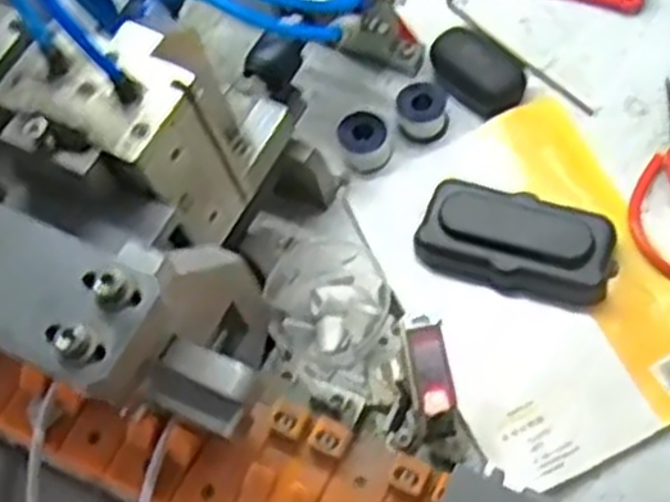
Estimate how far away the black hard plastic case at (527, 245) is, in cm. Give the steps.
Opposite edges: (422, 217), (612, 274)
Physical span ≈ 10.8 cm
Span in the image = √((612 − 422)² + (274 − 217)²) = 198 px
Focal length ≈ 930 px
Distance from the camera = focal length × physical span ÷ span in the image = 930 × 10.8 ÷ 198 = 50.7 cm
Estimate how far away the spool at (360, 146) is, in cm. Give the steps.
Opposite edges: (363, 110), (363, 174)
Physical span ≈ 3.8 cm
Span in the image = 174 − 110 = 64 px
Distance from the camera = focal length × physical span ÷ span in the image = 930 × 3.8 ÷ 64 = 55.2 cm
